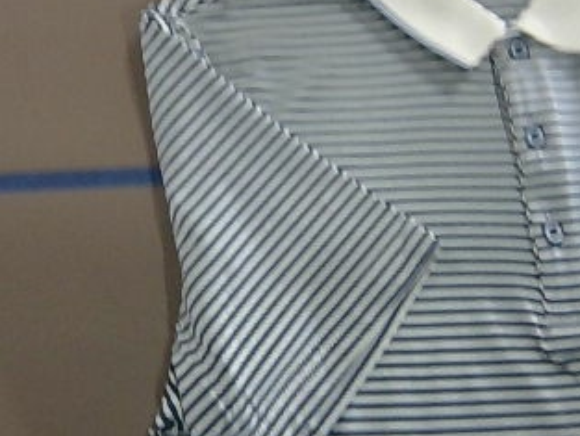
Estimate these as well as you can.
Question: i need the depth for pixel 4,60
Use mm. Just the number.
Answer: 448

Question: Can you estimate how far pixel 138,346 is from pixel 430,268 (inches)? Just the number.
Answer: 6.1

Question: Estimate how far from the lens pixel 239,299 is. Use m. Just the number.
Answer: 0.428

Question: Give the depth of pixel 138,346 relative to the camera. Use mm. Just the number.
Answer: 426

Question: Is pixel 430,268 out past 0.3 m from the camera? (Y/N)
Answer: Y.

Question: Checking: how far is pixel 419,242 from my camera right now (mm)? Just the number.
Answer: 452

